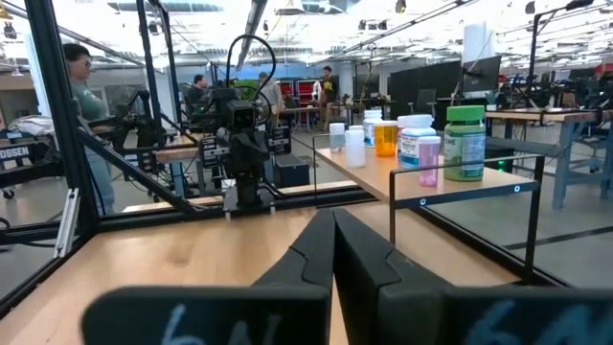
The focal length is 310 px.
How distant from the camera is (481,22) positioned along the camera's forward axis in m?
4.20

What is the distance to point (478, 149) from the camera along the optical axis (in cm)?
39.9

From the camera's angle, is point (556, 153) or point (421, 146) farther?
point (556, 153)

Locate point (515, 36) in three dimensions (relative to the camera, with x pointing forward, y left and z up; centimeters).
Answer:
(440.9, -302.8, 192.4)

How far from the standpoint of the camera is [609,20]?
13.352 ft

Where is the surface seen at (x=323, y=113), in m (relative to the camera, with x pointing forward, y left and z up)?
(5.043, -0.273, 0.922)

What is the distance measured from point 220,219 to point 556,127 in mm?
4139

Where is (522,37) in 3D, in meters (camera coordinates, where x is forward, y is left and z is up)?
(4.386, -3.109, 1.901)

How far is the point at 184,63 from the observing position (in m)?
4.86

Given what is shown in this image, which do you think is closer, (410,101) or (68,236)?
(68,236)

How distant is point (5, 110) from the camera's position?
4439 millimetres

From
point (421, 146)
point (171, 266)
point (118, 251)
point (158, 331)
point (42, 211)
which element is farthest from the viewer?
point (42, 211)

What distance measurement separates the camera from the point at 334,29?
16.538 feet

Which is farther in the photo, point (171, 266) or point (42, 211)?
point (42, 211)

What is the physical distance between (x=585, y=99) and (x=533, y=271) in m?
3.79

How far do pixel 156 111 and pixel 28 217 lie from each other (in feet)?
5.50

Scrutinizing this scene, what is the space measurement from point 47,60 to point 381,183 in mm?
706

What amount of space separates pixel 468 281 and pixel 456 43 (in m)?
5.54

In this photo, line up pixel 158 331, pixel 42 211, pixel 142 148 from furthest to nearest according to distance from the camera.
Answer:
pixel 42 211, pixel 142 148, pixel 158 331

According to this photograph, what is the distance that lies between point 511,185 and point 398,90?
5.15m

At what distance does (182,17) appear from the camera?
4666mm

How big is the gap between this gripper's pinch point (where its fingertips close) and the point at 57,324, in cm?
48.2

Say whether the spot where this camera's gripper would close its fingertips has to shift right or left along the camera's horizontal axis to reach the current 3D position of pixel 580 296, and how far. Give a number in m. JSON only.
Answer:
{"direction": "right", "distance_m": 0.020}

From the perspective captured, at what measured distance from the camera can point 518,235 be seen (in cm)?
231.3

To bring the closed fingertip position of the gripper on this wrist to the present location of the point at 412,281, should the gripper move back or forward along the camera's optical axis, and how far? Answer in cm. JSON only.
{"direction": "back", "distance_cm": 5.0}

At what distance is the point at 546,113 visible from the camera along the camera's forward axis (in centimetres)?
284.4

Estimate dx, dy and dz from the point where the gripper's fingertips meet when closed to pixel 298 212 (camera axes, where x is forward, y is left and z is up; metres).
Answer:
(0.646, 0.031, -0.085)
